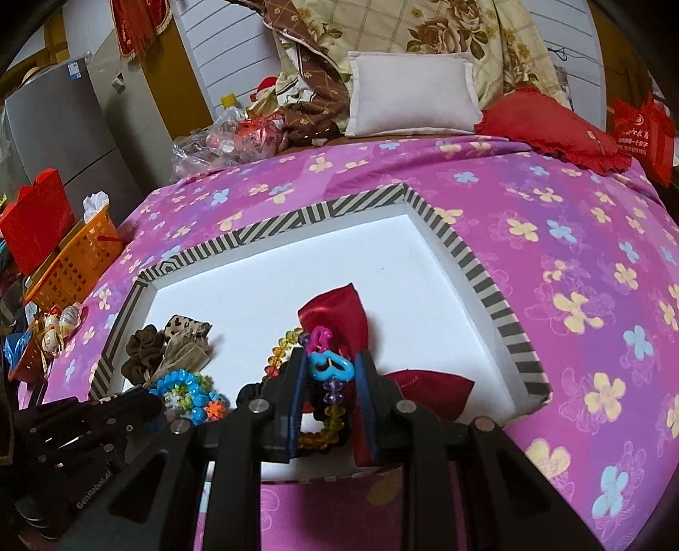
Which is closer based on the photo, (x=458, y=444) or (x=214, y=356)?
(x=458, y=444)

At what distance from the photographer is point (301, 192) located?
328mm

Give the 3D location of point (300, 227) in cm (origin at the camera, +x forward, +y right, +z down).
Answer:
(25.8, -2.8, -6.3)

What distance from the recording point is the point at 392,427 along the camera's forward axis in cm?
7.0

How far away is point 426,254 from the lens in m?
0.210

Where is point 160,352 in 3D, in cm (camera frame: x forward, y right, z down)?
(17.6, -13.6, 5.1)

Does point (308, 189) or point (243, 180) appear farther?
point (243, 180)

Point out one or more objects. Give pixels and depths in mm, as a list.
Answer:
- blue heart-shaped charm (329,365): 119 mm
- pink charm (318,337): 136 mm

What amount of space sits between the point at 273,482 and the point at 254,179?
19.96 inches

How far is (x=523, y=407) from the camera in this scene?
0.320 ft

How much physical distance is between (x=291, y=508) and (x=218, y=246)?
250 millimetres

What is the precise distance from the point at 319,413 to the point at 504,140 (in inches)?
22.08

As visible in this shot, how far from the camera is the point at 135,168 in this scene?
1.259 metres

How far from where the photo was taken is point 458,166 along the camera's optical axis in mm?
322

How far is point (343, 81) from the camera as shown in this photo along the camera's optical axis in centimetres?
65.7

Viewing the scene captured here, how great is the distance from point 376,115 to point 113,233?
75.9cm

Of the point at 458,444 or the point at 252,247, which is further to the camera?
the point at 252,247

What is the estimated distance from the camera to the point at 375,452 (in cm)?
6.3
